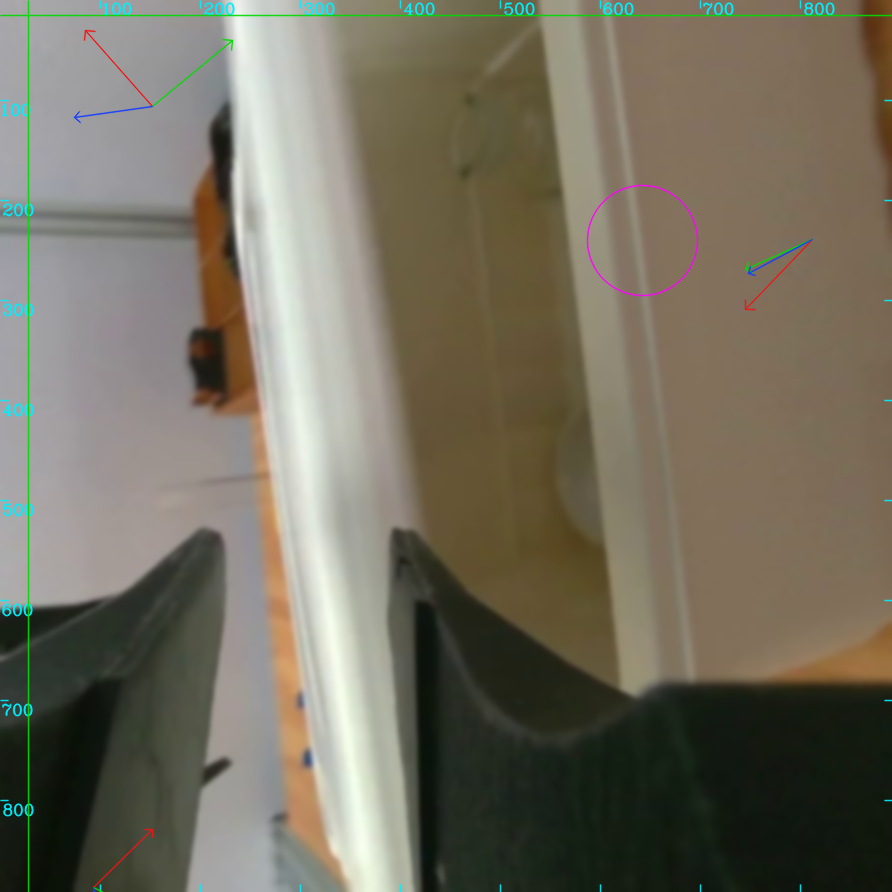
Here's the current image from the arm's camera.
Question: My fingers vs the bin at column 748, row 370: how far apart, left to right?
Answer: 4.3 inches right

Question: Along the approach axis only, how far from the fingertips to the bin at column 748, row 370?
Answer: 2.4 inches

